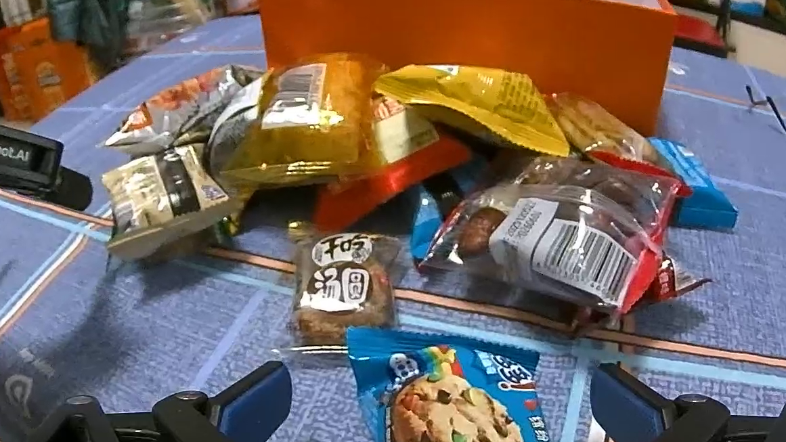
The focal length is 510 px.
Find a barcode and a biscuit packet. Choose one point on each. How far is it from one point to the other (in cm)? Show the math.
Barcode: at (583, 257), depth ≈ 17.9 cm
Biscuit packet: at (500, 107), depth ≈ 23.1 cm
Offset across the image ≈ 7.4 cm
Depth offset = 23.1 - 17.9 = 5.2 cm
Distance = √(offset across the image² + depth offset²) = √(7.4² + 5.2²) = 9.0 cm
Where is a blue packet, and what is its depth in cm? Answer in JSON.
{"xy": [451, 407], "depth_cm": 15.5}
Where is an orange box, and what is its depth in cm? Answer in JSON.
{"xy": [590, 31], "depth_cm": 27.8}
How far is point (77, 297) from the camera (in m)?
0.224
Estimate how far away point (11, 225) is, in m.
0.279
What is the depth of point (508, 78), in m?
0.234
